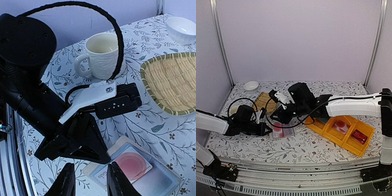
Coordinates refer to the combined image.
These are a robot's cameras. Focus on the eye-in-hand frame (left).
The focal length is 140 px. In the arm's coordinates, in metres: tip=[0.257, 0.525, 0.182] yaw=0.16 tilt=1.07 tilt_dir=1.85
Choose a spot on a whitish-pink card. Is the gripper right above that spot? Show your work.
Whitish-pink card: pixel (132, 165)
Where the gripper would land: (111, 176)
Gap right in the picture ≈ 0.038 m
Gap up in the picture ≈ 0.013 m
Picture right, in the arm's axes = (cos(yaw), sin(yaw)) = (cos(0.16), sin(0.16)) = (0.987, 0.159)
Picture up, in the arm's axes = (-sin(yaw), cos(yaw)) = (-0.159, 0.987)
Move = gap right · picture right + gap up · picture up = 0.038 · (0.987, 0.159) + 0.013 · (-0.159, 0.987) = (0.035, 0.019) m
Goal = tip + move = (0.257, 0.525) + (0.035, 0.019) = (0.292, 0.544) m
Distance to move = √(0.035² + 0.019²) = 0.040 m
Lined up (within 0.02 m)? 0.040 ≥ 0.02, so no
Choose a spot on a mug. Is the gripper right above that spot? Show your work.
Mug: pixel (102, 55)
Where the gripper would land: (111, 176)
Gap right in the picture ≈ 0.010 m, ignoring height (the point only appears left of the landing spot because of the viewpoint)
Gap up in the picture ≈ 0.230 m
Picture right, in the arm's axes = (cos(yaw), sin(yaw)) = (cos(0.16), sin(0.16)) = (0.987, 0.159)
Picture up, in the arm's axes = (-sin(yaw), cos(yaw)) = (-0.159, 0.987)
Move = gap right · picture right + gap up · picture up = 0.010 · (0.987, 0.159) + 0.230 · (-0.159, 0.987) = (-0.027, 0.229) m
Goal = tip + move = (0.257, 0.525) + (-0.027, 0.229) = (0.230, 0.754) m
Distance to move = √((-0.027)² + 0.229²) = 0.231 m
Lined up (within 0.02 m)? 0.231 ≥ 0.02, so no
